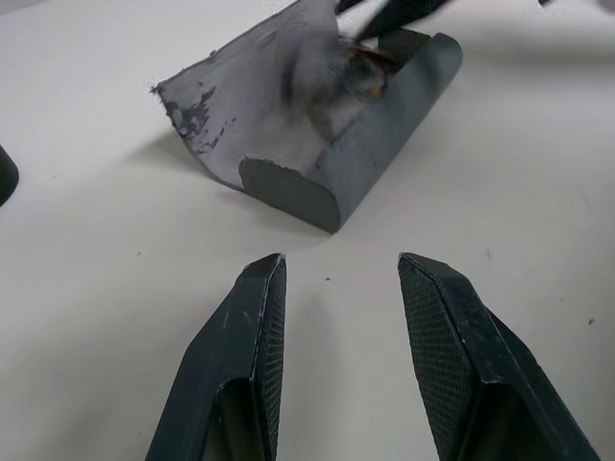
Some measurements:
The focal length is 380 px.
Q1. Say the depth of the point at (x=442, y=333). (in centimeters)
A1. 7.1 cm.

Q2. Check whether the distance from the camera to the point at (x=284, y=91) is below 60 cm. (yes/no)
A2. Yes.

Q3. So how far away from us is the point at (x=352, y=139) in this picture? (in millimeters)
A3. 167 mm.

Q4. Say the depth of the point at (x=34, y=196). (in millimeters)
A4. 200 mm.

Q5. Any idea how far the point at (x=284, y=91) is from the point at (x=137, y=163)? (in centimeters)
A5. 9.7 cm.

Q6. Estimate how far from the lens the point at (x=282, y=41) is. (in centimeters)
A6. 22.5 cm.

